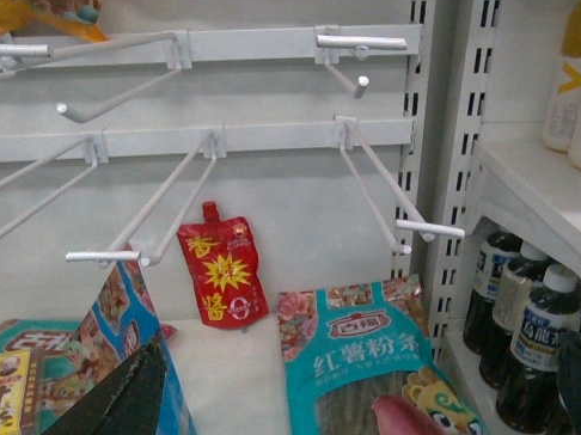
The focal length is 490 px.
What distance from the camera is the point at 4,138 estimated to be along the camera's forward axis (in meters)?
0.535

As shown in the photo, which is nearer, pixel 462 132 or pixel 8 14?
pixel 8 14

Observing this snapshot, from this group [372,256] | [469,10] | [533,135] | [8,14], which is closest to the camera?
[8,14]

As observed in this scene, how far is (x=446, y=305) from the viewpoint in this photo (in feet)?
2.306

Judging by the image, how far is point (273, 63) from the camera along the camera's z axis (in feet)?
1.751

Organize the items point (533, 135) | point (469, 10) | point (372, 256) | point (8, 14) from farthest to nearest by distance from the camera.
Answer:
point (372, 256), point (533, 135), point (469, 10), point (8, 14)

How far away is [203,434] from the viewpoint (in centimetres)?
49.0

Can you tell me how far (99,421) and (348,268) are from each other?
60.2 cm

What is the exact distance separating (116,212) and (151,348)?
544mm

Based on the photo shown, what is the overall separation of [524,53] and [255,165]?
0.336 metres

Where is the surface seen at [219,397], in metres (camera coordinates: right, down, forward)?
(-0.082, 0.207, 0.537)

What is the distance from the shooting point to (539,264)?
52.4cm

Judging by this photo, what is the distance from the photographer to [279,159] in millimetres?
586

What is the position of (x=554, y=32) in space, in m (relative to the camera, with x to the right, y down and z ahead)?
(0.295, -0.207, 0.536)

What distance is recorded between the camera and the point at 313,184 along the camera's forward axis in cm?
60.5

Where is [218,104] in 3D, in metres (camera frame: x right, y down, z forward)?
(-0.080, -0.124, 0.546)

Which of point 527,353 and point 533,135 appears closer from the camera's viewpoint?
point 527,353

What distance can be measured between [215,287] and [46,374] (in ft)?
0.715

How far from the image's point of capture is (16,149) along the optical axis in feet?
1.775

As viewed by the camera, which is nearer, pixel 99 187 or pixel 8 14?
pixel 8 14

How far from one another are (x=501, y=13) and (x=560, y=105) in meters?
0.120

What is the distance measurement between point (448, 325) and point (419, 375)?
25.5 centimetres

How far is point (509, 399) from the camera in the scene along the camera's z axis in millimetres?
535
